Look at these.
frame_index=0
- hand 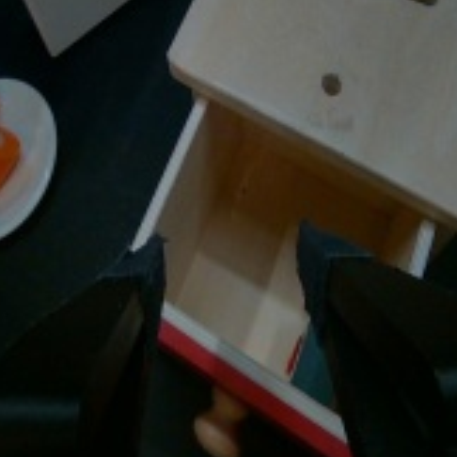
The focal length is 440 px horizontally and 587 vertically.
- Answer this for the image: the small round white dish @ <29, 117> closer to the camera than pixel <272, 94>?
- Nope
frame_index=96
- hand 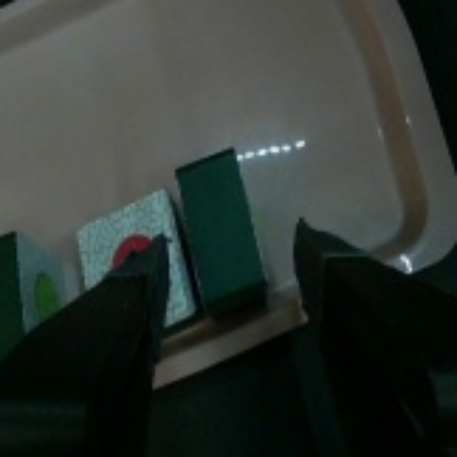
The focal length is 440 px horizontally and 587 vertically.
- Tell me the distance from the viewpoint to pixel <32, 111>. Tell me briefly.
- The depth is 8.4 inches.
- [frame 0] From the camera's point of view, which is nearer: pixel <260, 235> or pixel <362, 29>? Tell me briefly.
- Pretty sure it's pixel <362, 29>.
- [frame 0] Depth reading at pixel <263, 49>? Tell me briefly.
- It's 8.2 inches away.
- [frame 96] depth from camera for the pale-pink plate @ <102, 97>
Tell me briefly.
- Maybe 8.3 inches.
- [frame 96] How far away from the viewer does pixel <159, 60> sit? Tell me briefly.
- Roughly 8.4 inches.
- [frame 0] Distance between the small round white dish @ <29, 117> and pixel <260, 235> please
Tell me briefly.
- roughly 7.2 inches
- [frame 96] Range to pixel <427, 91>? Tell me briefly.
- Close to 7.6 inches.
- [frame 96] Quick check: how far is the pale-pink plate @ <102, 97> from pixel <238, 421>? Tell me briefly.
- It comes to 5.0 inches.
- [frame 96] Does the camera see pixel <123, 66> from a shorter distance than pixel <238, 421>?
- Nope
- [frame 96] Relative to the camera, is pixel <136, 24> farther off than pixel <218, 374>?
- Yep
